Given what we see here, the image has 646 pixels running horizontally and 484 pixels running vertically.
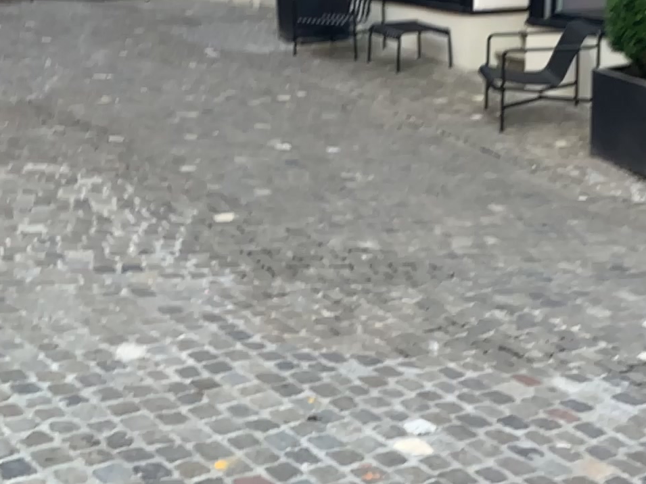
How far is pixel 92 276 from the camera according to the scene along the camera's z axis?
444cm

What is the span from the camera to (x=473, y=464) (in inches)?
123

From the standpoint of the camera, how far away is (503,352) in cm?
400

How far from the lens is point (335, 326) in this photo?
13.4 ft

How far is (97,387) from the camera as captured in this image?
340 centimetres

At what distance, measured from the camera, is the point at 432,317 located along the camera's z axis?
14.1 ft

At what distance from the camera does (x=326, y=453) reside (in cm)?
309

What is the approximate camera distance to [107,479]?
2868 millimetres

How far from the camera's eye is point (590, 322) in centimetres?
443
